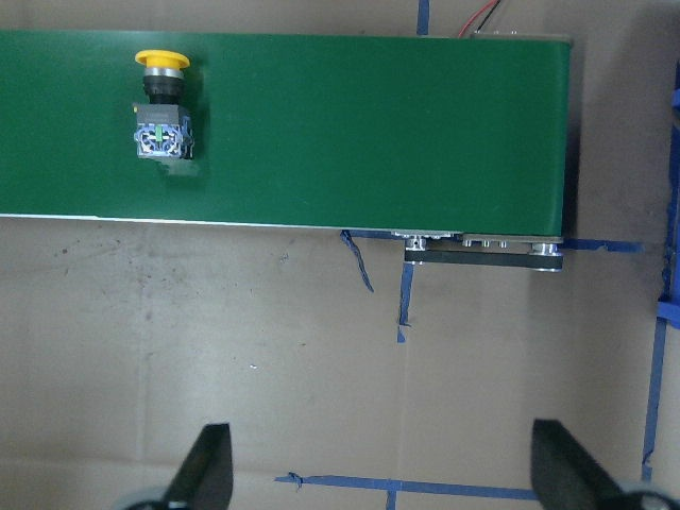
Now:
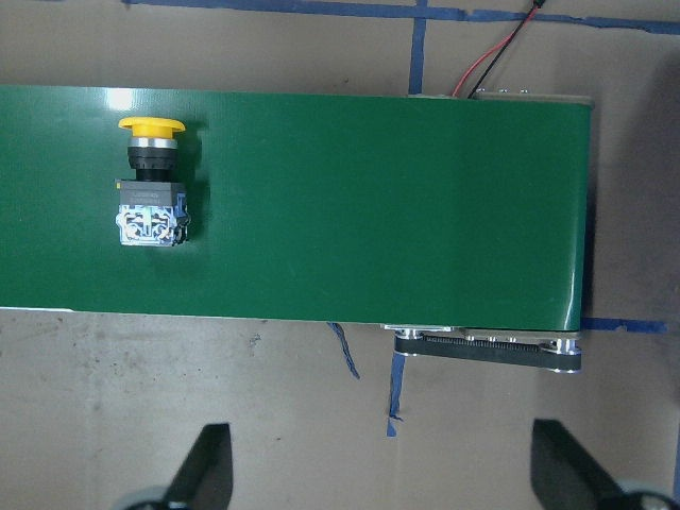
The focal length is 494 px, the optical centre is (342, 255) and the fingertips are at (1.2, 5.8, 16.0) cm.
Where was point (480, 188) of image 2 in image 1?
[474, 113]
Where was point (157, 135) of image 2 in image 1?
[167, 65]
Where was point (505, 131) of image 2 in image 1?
[496, 65]
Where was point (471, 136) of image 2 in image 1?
[466, 70]
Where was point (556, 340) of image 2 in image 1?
[540, 244]
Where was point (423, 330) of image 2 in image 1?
[427, 239]
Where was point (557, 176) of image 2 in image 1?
[541, 104]
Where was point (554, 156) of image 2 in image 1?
[538, 87]
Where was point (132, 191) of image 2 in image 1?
[146, 112]
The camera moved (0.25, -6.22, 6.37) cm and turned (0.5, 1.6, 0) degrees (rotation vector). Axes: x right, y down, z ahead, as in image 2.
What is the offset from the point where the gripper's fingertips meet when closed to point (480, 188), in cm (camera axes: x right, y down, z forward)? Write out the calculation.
Match in image 1: (474, 113)
Lens distortion: small
With the camera's turn undone = (474, 113) rotated by (-0.5, -1.6, 0) degrees = (459, 119)
Parallax in y = 119 − 188 = -69 px
Pixels from centre = 119 − 255 = -136 px
Depth = (focal length × move down − pixels from centre × move ahead) / parallax = (494 × (-6.22) − (-136) × 6.37) / (-69) = (-3072.68 − (-866.32)) / (-69) = -2206.36 / (-69) = 32.0 cm
Right of the camera = (x − centre x) × depth / focal length = (480 − 342) × 32.0 / 494 = 8.9 cm
Down from the camera = (y − centre y) × depth / focal length = (188 − 255) × 32.0 / 494 = -4.3 cm
From the fingertips = (right, down, depth) − fingertips = (8.9, -4.3, 32.0) − (1.2, 5.8, 16.0) = (7.7, -10.1, 16.0) cm
Would closing now pinch that exact spot? no
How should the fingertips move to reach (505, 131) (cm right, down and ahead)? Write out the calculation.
Match in image 1: (496, 65)
Lens distortion: small
With the camera's turn undone = (496, 65) rotated by (-0.5, -1.6, 0) degrees = (481, 71)
Parallax in y = 71 − 131 = -60 px
Pixels from centre = 71 − 255 = -184 px
Depth = (focal length × move down − pixels from centre × move ahead) / parallax = (494 × (-6.22) − (-184) × 6.37) / (-60) = (-3072.68 − (-1172.08)) / (-60) = -1900.6 / (-60) = 31.7 cm
Right of the camera = (x − centre x) × depth / focal length = (505 − 342) × 31.7 / 494 = 10.5 cm
Down from the camera = (y − centre y) × depth / focal length = (131 − 255) × 31.7 / 494 = -8.0 cm
From the fingertips = (right, down, depth) − fingertips = (10.5, -8.0, 31.7) − (1.2, 5.8, 16.0) = (9.3, -13.8, 15.7) cm
Would closing now pinch that exact spot? no
